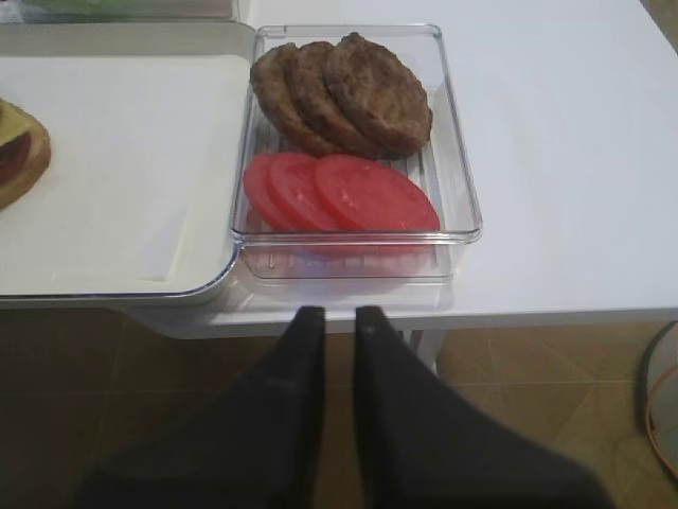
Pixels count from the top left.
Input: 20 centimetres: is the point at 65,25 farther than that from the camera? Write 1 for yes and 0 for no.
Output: 1
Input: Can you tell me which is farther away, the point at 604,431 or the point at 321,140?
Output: The point at 604,431.
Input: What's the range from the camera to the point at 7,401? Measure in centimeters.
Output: 94.5 centimetres.
